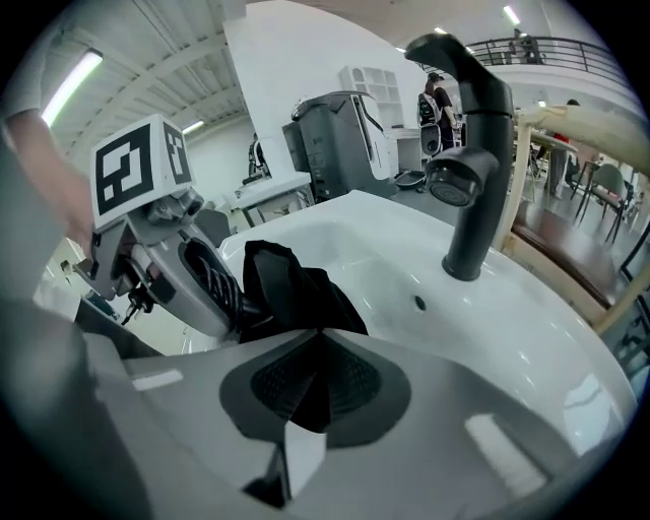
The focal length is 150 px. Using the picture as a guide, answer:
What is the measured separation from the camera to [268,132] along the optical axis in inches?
51.16

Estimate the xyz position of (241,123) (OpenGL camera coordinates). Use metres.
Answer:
(-2.291, 3.803, -3.310)

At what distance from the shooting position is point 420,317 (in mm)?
149

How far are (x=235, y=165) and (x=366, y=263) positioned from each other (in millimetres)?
5293

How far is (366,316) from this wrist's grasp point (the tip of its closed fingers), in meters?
0.174

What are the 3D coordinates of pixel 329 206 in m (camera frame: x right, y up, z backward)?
(0.022, 0.125, -0.380)

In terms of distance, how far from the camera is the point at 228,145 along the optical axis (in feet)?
11.546

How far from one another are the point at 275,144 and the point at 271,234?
5.116 ft

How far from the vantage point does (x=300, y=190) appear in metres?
0.966

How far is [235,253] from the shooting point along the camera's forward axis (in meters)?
0.318

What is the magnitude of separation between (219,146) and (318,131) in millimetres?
4324

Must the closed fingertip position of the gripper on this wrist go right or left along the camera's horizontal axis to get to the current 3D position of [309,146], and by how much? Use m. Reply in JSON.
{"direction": "left", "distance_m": 0.106}

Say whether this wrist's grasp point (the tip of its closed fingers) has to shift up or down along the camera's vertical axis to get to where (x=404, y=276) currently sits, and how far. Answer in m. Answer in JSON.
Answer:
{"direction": "up", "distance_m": 0.028}

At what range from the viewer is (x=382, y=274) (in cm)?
20.8

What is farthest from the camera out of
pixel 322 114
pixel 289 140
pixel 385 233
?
pixel 289 140

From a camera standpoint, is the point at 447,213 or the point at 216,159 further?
the point at 216,159

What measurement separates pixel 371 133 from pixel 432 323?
1.505 meters

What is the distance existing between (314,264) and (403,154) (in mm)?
2972

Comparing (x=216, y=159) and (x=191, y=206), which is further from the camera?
(x=216, y=159)

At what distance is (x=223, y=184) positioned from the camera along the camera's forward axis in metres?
4.079

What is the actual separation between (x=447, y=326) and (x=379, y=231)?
168 mm

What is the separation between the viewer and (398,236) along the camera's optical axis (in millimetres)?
214

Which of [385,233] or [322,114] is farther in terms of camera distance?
[322,114]

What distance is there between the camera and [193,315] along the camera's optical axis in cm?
10.5

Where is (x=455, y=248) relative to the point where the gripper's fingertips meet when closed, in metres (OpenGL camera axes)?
(0.136, 0.060, -0.014)

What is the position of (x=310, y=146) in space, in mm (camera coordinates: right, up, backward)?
(-101, 1030, -1278)

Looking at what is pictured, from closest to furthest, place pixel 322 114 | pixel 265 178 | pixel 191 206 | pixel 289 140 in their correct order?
pixel 191 206 → pixel 322 114 → pixel 289 140 → pixel 265 178
